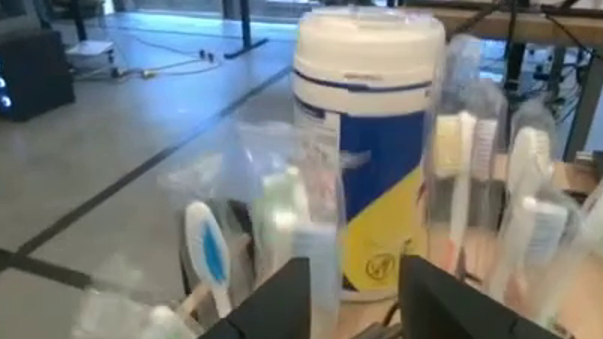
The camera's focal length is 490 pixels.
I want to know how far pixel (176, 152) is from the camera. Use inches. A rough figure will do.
It's about 102 in away.
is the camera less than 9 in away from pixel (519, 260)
yes
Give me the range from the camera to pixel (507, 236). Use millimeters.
Roughly 172 mm from the viewpoint.
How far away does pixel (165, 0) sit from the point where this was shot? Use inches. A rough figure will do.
197 in from the camera.
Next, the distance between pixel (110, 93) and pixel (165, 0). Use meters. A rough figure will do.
That's roughly 1.95 m.
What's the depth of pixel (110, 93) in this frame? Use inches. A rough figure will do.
135 in or so.
